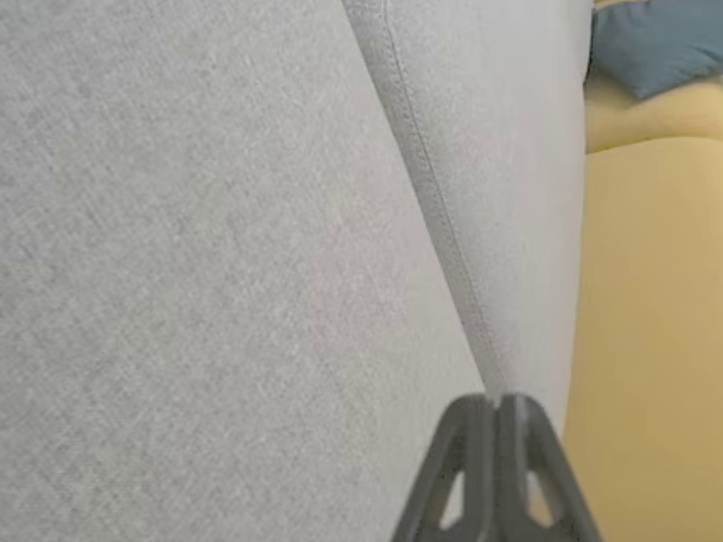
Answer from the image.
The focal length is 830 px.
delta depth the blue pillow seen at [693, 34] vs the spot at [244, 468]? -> 63.3 in
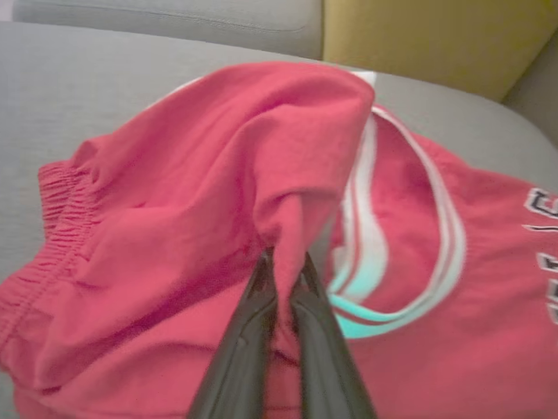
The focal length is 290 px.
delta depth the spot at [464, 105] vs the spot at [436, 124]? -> 2.4 in
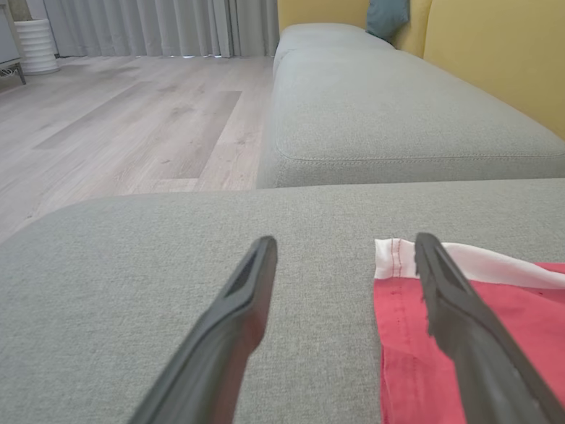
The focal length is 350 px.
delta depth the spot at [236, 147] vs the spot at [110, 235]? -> 45.5 in
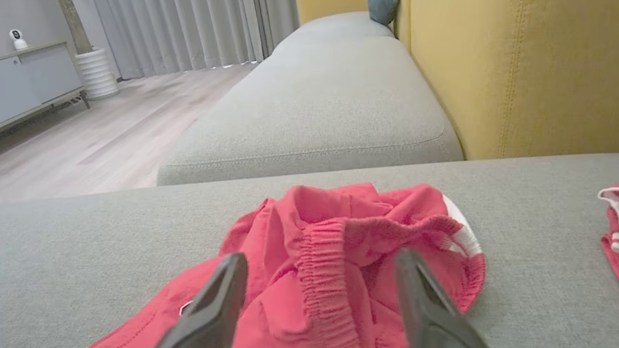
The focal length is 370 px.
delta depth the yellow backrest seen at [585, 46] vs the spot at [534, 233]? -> 7.1 in
